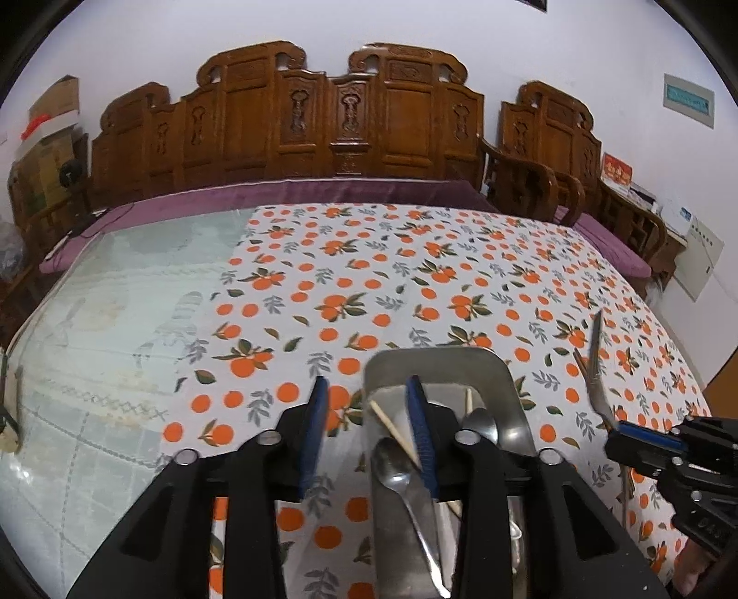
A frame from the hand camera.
What distance is the spot at (x=148, y=392) from the camera at in cm? Roughly is fine. Just the number.

23

Find the distance between the spot at (x=542, y=324) and the camera. (Unit: cm) Roughly is fine. Just the number.

34

What's the depth of the spot at (x=429, y=332) in this frame in cm? Roughly is fine. Just the number.

32

Give me the depth of the spot at (x=236, y=464). (Unit: cm) Roughly is fine. Just the number.

6

